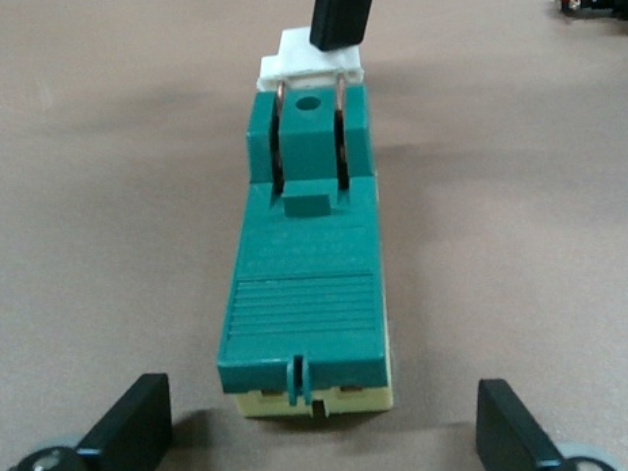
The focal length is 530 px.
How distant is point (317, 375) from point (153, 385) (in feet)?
0.15

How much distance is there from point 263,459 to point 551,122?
0.635 feet

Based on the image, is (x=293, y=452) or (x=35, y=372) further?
(x=35, y=372)

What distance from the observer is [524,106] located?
24.9cm

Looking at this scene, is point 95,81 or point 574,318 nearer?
point 574,318

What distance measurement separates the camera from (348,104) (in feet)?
0.59

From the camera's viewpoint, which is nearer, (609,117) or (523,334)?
(523,334)

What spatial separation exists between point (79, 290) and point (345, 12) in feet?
0.47

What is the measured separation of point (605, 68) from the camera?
0.27 metres

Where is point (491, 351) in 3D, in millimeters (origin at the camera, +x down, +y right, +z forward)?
(36, 55, 160)

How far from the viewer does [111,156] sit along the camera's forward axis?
25.4cm

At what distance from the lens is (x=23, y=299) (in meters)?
0.20

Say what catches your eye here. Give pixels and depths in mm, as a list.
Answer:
- load switch [306,249]: 157 mm

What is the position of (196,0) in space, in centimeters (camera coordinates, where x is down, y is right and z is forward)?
(-17.1, -8.5, 38.0)

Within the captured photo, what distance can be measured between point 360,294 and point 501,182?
4.07 inches

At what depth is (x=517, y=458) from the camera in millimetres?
117

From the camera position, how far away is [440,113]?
0.829 ft

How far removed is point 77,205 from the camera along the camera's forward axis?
0.758 feet
